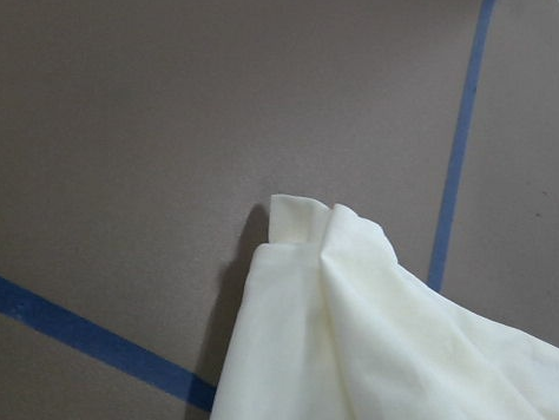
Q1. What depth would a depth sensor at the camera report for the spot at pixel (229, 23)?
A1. I'd estimate 263 millimetres.

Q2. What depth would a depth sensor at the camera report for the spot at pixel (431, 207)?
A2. I'd estimate 297 millimetres.

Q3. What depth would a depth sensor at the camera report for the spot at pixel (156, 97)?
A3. I'd estimate 226 millimetres.

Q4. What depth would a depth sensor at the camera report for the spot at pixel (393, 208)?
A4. I'd estimate 281 millimetres.

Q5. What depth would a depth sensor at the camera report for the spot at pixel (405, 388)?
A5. I'd estimate 202 millimetres.

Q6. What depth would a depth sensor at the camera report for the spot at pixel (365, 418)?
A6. I'd estimate 198 millimetres.

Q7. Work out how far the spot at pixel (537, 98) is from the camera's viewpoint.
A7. Roughly 395 millimetres from the viewpoint.

